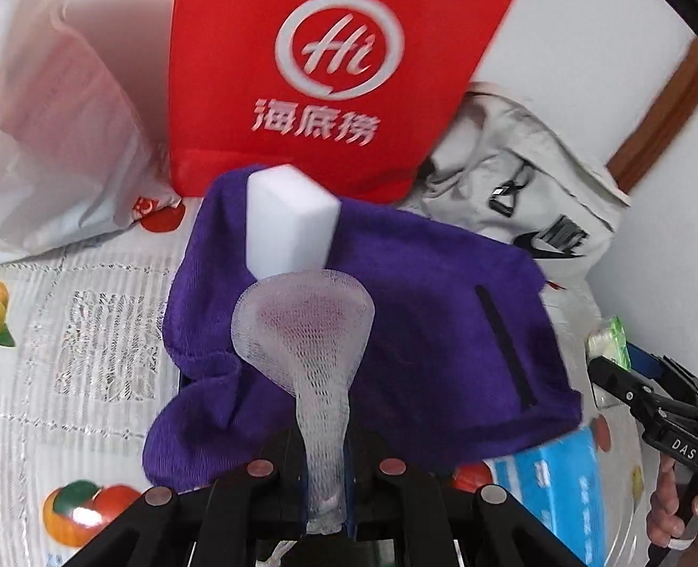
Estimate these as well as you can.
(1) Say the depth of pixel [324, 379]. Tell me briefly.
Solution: Its depth is about 11.2 cm.
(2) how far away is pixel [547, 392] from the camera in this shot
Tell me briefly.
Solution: 26.5 cm.
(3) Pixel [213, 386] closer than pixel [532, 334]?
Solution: Yep
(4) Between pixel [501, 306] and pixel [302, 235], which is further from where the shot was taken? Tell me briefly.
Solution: My answer is pixel [501, 306].
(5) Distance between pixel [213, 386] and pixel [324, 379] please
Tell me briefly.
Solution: Just about 7.4 cm.
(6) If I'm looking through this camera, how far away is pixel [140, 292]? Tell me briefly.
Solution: Estimated at 19.8 cm.
